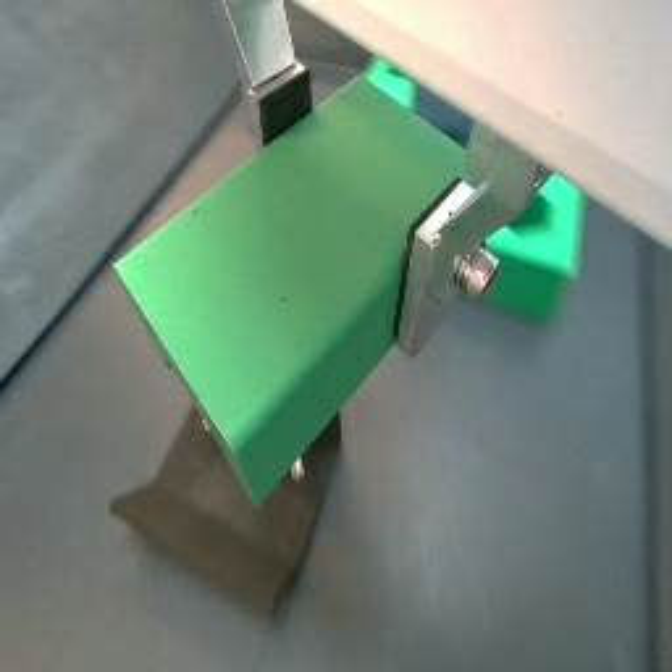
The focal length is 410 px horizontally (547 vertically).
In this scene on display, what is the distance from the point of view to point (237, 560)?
0.825 feet

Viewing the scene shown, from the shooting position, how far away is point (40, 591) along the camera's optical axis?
0.275 metres

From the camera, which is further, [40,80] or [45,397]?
[40,80]

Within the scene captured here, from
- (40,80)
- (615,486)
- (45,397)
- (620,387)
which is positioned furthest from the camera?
(40,80)

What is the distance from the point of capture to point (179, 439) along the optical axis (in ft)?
1.032

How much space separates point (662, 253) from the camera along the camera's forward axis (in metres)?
0.362

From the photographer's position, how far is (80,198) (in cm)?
41.6

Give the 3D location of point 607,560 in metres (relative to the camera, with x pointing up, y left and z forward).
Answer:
(-0.109, -0.181, 0.263)

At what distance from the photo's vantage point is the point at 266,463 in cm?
10.9

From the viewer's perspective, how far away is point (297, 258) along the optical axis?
11.5 cm

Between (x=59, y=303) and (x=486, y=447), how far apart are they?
0.394 meters

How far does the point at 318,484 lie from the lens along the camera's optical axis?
0.957 ft

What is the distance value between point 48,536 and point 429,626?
269 mm

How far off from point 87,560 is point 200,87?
43.6 cm

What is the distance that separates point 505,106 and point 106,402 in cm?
35.8

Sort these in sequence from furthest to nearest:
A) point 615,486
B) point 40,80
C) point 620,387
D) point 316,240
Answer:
1. point 40,80
2. point 620,387
3. point 615,486
4. point 316,240

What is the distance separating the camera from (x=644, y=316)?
351 millimetres

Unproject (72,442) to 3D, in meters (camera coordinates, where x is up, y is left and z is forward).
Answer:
(-0.064, 0.206, 0.327)

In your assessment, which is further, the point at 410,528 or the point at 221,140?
the point at 221,140

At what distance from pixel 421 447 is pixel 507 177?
233 millimetres

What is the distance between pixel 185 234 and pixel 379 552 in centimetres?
21.6

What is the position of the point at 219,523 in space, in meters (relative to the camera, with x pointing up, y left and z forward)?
(-0.097, 0.075, 0.280)

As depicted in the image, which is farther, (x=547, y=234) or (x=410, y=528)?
(x=547, y=234)
